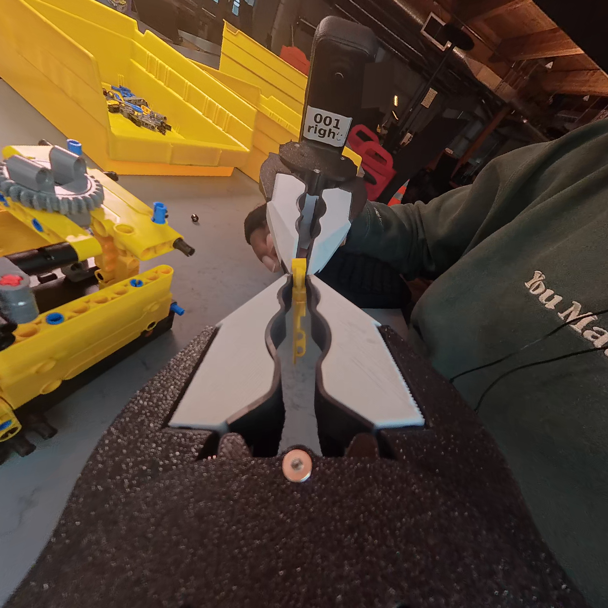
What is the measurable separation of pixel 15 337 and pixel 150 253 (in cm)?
5.0

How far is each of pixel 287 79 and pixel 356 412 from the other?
0.784 metres

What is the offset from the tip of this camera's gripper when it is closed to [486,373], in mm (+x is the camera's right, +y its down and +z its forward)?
(163, 77, 75)

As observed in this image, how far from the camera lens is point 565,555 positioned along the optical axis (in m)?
0.150

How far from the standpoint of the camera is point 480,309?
25.8cm

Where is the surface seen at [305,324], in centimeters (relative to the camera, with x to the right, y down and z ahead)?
(0.1, 2.1, 26.4)

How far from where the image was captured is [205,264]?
0.838 feet

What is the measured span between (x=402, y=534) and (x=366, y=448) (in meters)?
0.016

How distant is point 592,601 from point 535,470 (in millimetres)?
60

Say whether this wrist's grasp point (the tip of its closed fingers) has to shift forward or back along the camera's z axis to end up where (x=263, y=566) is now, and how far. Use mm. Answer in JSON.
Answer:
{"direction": "back", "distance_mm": 113}

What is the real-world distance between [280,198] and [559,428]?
9.97 inches

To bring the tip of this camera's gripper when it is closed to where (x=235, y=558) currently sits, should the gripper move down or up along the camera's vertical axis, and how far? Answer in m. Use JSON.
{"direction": "down", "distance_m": 0.055}

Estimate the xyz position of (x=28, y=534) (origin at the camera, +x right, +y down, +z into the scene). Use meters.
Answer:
(-0.110, 0.092, 0.102)

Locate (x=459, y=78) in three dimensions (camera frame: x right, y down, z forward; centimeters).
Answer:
(273.6, -396.9, 449.4)

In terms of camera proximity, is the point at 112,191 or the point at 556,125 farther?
the point at 556,125

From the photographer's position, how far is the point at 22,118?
279mm

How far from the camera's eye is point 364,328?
0.314 feet

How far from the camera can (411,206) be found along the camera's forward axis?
43.0 cm

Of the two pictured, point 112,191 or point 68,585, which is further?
point 112,191

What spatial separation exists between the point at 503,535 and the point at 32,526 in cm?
16.4

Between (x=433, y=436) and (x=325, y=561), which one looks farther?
(x=433, y=436)

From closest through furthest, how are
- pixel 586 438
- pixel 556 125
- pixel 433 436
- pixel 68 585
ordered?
pixel 68 585 → pixel 433 436 → pixel 586 438 → pixel 556 125

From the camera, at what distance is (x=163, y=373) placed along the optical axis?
76 millimetres

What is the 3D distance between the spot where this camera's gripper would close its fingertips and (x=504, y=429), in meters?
0.199

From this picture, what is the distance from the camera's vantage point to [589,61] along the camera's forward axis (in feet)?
12.885

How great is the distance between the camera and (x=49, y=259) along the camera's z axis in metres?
0.083

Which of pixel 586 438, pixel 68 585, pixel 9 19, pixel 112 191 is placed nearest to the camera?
pixel 68 585
